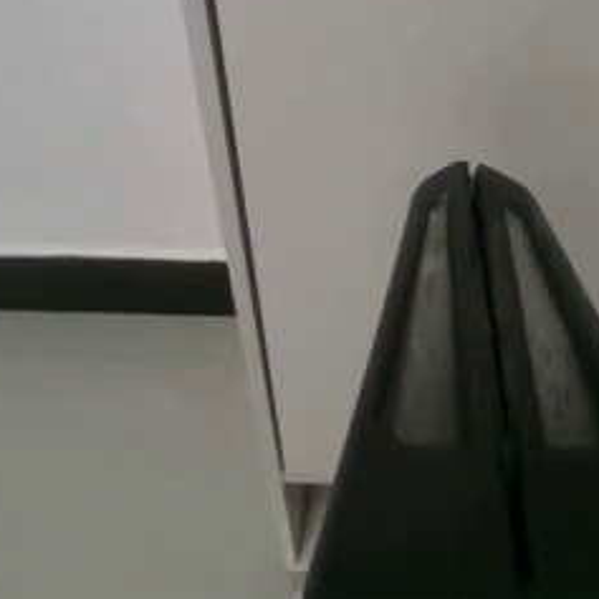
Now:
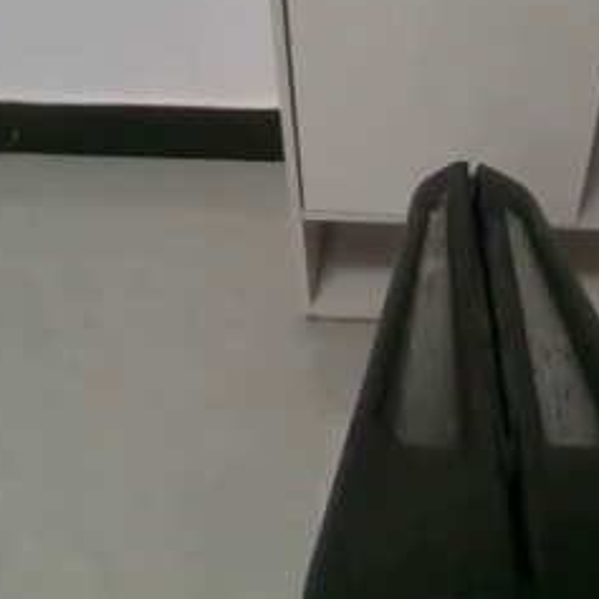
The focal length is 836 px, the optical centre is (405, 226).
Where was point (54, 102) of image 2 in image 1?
out of view
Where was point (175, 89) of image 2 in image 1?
[123, 240]
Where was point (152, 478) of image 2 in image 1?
out of view
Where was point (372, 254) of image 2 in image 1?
hidden
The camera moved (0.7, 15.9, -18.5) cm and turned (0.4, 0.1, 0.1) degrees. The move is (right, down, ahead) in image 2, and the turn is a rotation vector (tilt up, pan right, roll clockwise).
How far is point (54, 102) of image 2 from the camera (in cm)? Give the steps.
In image 1: out of view, so can't triangulate
Depth ≈ 87.7 cm
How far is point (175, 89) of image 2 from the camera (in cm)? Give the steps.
In image 1: (123, 240)
Lens distortion: small
Corrected for the turn = (123, 240) rotated by (-0.4, -0.1, -0.1) degrees = (121, 246)
Disparity in y = 246 - 89 = 157 px
Pixels from centre = 246 - 226 = 20 px
Depth = (focal length · move down - pixels from centre · move ahead) / disparity = (836 · 15.9 - 20 · (-18.5)) / 157 = (13292.4 - (-370)) / 157 = 13662.4 / 157 = 87.0 cm
